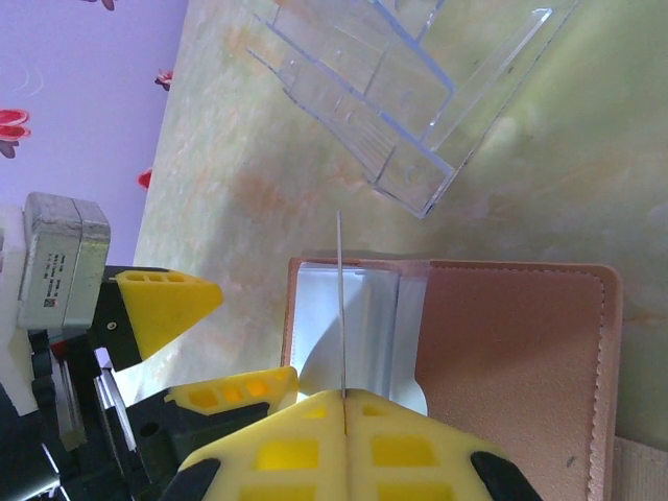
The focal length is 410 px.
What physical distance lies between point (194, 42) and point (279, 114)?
0.352 m

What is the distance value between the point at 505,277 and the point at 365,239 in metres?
0.081

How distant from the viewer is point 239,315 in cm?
28.5

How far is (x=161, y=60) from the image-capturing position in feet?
2.250

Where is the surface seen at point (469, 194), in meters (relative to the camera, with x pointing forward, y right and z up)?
(0.149, 0.049, 0.021)

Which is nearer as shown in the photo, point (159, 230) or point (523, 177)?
point (523, 177)

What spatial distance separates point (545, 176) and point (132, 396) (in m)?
0.512

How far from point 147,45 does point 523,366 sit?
76.8 centimetres

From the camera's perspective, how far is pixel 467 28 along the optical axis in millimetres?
164

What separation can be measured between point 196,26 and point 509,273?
1.933ft

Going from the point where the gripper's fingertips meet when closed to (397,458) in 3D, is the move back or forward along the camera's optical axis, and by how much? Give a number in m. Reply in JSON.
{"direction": "back", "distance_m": 0.023}

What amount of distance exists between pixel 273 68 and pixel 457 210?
227 millimetres

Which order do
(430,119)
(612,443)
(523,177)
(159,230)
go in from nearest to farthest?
(612,443), (523,177), (430,119), (159,230)

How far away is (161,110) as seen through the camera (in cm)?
69.3

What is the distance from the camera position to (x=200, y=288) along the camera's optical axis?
258mm

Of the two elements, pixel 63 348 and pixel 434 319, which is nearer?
pixel 434 319

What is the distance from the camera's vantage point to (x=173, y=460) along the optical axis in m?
0.141

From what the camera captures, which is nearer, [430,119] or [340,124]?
[430,119]

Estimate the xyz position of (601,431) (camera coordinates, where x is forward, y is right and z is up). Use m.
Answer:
(0.096, 0.063, -0.043)

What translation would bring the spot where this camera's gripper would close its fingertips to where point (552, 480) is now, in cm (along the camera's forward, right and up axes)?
(0.9, 5.3, -2.2)

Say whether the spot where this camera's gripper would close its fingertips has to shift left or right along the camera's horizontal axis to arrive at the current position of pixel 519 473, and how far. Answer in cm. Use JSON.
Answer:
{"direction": "right", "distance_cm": 2.5}

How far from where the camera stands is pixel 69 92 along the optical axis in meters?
0.615

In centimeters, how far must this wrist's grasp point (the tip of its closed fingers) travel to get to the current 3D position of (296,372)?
10.5

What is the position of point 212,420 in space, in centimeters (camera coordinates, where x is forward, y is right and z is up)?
(14.6, -4.5, -6.1)

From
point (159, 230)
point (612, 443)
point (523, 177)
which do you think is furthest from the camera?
point (159, 230)

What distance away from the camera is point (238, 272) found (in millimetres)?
298

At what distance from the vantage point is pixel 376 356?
0.481 ft
